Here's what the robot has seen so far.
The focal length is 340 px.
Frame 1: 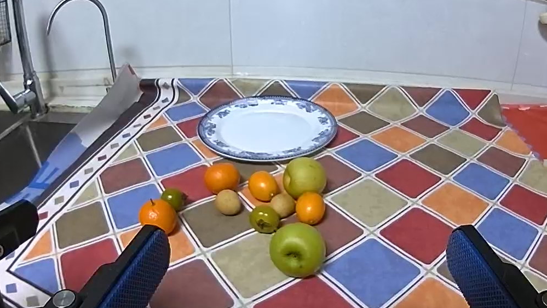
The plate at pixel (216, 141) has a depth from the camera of 48.1 cm.
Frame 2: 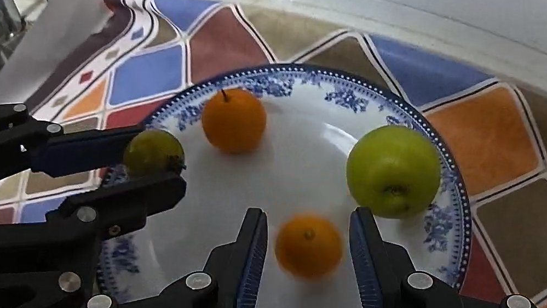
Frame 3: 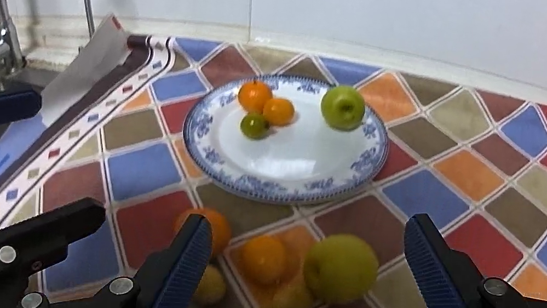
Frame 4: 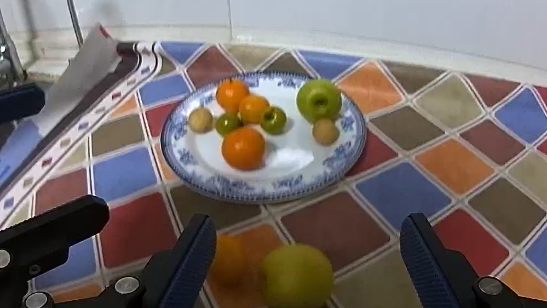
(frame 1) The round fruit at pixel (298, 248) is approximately 4.9 cm in width.
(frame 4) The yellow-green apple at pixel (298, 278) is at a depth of 19.0 cm.
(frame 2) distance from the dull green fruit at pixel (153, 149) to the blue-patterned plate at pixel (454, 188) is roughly 15.8 cm
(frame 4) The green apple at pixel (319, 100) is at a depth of 35.5 cm.
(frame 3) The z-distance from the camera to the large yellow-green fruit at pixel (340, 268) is 19.6 cm.
